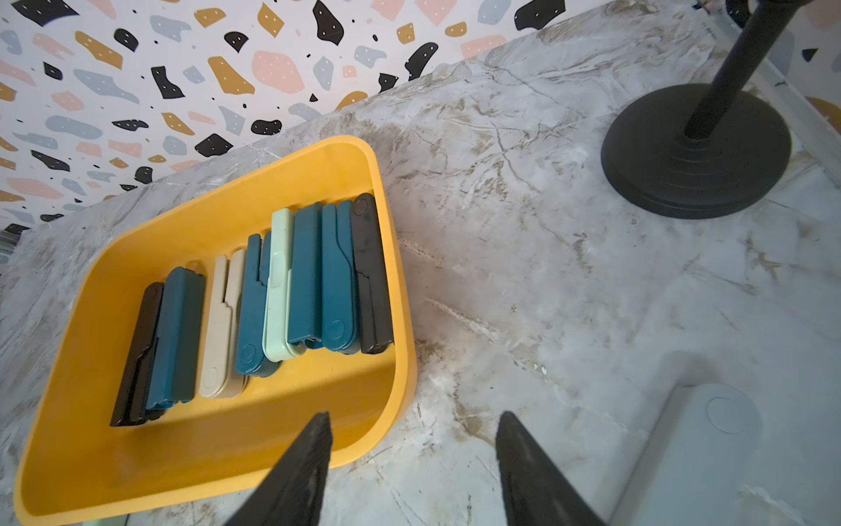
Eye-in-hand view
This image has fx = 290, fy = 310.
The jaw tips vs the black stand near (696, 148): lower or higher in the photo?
lower

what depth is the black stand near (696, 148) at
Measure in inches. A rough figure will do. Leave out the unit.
9

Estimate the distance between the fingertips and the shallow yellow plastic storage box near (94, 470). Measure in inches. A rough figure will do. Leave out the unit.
15

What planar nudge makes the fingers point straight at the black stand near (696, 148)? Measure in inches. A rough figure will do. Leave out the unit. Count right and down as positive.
8, -2

